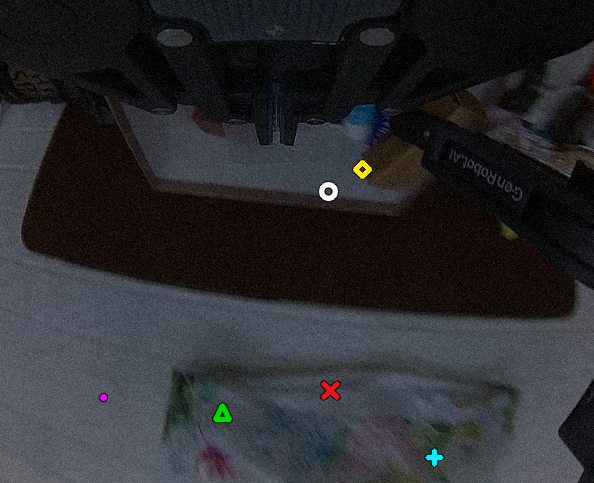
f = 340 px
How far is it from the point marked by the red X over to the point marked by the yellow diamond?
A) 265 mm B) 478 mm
A
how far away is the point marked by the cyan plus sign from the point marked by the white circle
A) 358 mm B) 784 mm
A
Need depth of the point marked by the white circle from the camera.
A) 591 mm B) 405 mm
B
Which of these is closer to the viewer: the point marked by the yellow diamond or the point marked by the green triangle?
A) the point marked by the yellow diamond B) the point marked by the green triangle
B
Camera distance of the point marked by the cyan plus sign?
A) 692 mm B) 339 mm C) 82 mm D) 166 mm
B
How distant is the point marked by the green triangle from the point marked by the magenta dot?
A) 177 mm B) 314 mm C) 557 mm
A
